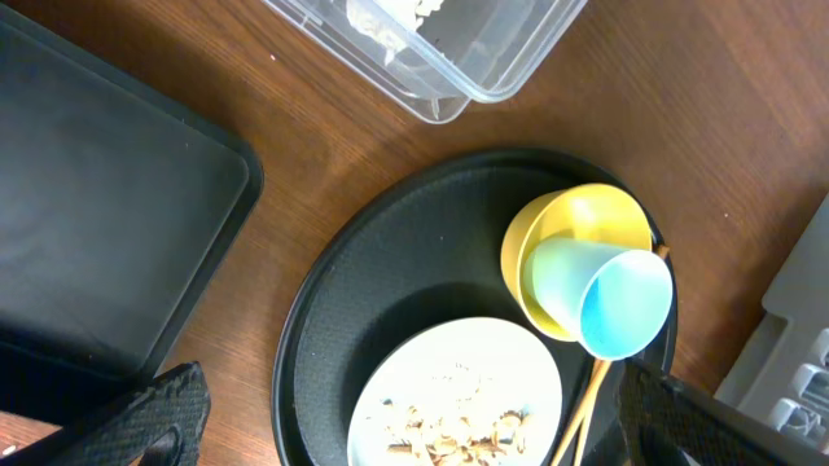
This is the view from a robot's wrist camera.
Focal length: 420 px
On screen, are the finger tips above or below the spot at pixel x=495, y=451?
above

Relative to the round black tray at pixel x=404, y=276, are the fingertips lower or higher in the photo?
lower

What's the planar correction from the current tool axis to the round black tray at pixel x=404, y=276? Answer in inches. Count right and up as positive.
[-0.3, -3.8]

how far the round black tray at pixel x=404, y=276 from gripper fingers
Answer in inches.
8.9

